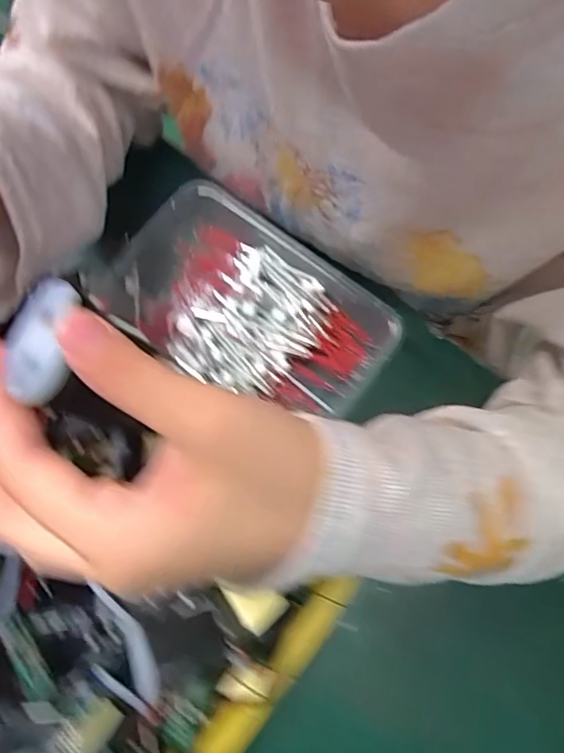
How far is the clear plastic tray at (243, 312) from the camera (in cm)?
33.5
